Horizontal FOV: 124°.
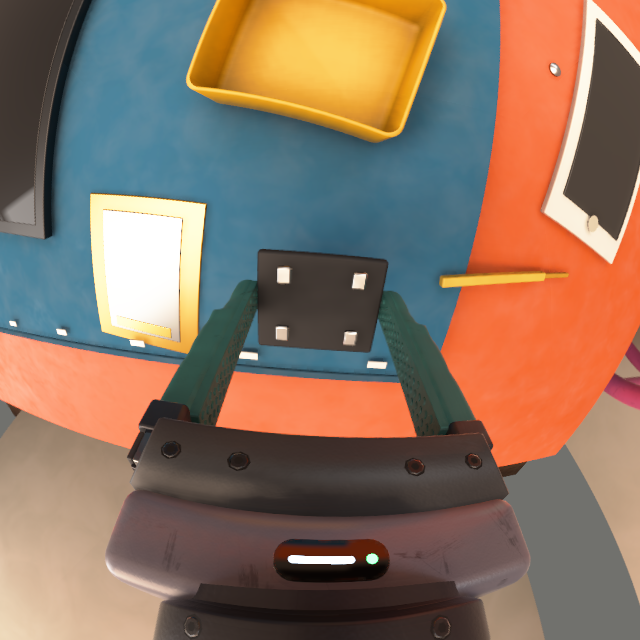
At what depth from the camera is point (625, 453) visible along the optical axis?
0.55 m

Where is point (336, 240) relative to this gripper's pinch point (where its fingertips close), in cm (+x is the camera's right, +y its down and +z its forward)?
(1.4, -5.3, 7.0)

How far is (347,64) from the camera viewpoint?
162mm

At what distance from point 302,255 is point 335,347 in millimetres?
60

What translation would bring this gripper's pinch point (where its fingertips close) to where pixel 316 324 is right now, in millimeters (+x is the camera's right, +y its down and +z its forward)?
(-2, 15, 2)

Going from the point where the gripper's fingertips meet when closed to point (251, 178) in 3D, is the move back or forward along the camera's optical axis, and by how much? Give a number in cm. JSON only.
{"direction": "forward", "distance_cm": 4.3}

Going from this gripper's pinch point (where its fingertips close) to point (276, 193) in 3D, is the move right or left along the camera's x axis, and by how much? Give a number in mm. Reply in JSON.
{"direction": "left", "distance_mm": 34}

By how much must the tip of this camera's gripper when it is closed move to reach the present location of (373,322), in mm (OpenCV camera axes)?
(31, 14, 1)

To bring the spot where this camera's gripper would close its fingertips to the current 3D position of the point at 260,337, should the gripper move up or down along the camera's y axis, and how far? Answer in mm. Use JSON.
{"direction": "down", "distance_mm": 23}

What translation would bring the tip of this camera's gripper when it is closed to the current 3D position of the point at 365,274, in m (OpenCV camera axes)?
(0.024, -0.011, -0.016)

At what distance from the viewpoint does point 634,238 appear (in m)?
0.23

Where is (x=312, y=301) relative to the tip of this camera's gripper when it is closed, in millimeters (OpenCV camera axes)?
(-4, 2, -6)

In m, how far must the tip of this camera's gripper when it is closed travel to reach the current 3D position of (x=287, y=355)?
0.14

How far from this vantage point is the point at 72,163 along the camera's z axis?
18.7 centimetres

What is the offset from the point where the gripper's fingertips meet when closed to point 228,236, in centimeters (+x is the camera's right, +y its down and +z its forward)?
(-7.7, -5.8, 6.7)

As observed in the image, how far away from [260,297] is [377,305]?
66 mm

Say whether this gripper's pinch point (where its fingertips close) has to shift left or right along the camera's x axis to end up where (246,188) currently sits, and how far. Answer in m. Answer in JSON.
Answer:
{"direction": "left", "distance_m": 0.058}

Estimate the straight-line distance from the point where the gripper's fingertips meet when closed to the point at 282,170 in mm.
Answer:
115

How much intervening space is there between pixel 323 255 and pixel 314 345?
0.06m

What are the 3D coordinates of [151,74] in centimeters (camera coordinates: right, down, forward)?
(-14.2, -20.6, 15.7)
